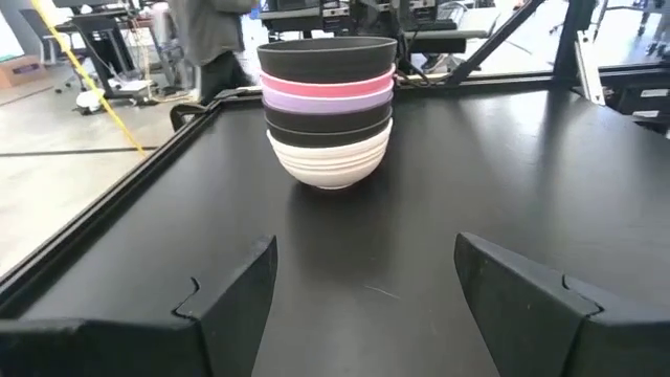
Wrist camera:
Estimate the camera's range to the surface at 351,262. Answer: ~0.311 m
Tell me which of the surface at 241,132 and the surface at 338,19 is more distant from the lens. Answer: the surface at 241,132
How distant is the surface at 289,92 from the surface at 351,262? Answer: ~0.171 m
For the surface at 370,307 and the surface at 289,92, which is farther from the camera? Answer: the surface at 289,92
